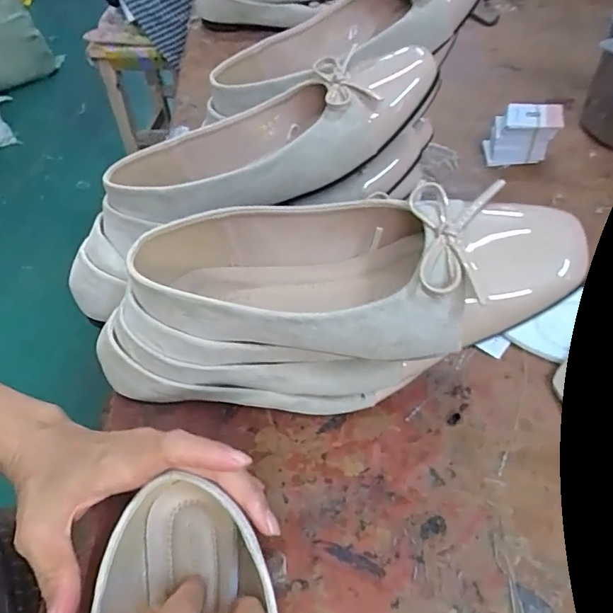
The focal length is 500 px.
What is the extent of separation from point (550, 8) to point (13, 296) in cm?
154.8

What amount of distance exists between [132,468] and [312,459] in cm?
12.0

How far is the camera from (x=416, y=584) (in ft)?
0.92

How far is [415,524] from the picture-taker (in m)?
0.30

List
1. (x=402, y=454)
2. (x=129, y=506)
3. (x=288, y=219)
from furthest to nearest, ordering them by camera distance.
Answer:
(x=402, y=454), (x=288, y=219), (x=129, y=506)

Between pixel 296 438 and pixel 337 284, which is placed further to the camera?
pixel 296 438

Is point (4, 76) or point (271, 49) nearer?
point (271, 49)

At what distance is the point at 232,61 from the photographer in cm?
41.2

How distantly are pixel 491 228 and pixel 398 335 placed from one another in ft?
0.24

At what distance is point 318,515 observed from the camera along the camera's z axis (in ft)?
1.01

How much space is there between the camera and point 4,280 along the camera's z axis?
1.54 metres

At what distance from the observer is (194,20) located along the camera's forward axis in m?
0.78

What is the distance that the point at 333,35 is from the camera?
16.49 inches

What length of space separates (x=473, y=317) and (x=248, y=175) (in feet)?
0.55

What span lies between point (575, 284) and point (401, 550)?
17.9cm

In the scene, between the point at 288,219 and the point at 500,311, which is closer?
the point at 500,311

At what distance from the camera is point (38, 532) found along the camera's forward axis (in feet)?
0.83

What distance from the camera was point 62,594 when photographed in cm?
23.0

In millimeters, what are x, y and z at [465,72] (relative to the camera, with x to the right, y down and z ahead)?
(199, -293, 632)

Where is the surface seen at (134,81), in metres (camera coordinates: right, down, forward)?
(-0.537, -0.701, 1.572)

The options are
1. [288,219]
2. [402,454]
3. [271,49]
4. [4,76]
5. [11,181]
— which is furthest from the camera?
[4,76]

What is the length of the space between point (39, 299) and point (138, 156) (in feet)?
4.54

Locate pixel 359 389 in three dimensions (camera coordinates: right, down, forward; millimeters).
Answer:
(33, 52, 316)
